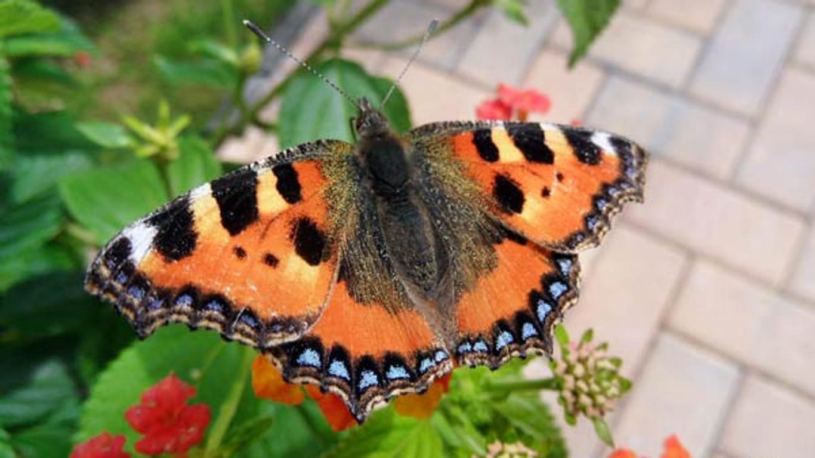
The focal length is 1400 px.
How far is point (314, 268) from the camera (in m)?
0.12
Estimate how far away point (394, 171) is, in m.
0.13
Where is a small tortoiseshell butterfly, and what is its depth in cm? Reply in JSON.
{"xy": [379, 250], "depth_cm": 12.7}
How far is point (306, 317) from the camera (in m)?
0.12
